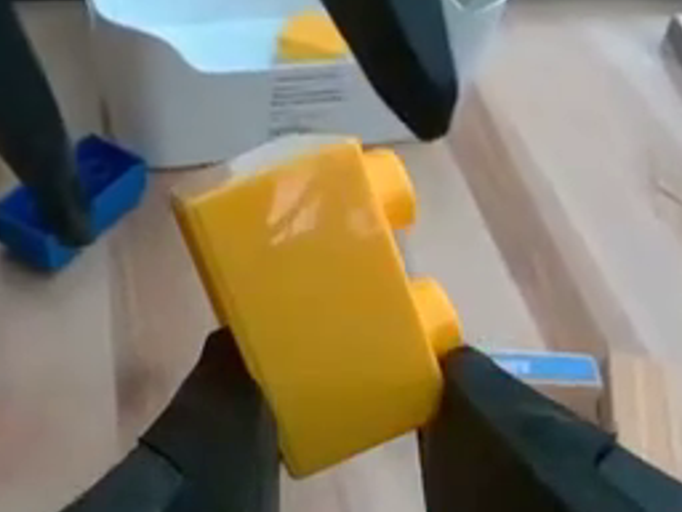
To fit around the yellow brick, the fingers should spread 1.9 centimetres.
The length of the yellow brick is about 3.4 centimetres.
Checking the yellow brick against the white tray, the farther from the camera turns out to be the white tray.
